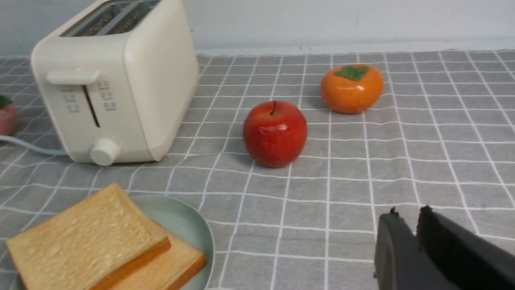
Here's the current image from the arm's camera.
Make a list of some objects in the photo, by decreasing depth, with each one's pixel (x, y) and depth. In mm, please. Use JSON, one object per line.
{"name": "orange persimmon", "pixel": [351, 89], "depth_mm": 501}
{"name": "red apple", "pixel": [275, 133], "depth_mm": 419}
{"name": "light green plate", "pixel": [178, 217], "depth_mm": 398}
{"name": "white toaster", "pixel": [116, 82], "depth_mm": 393}
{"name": "toasted bread slice", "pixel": [98, 242], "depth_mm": 345}
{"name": "toasted bread slice", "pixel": [174, 268], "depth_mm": 334}

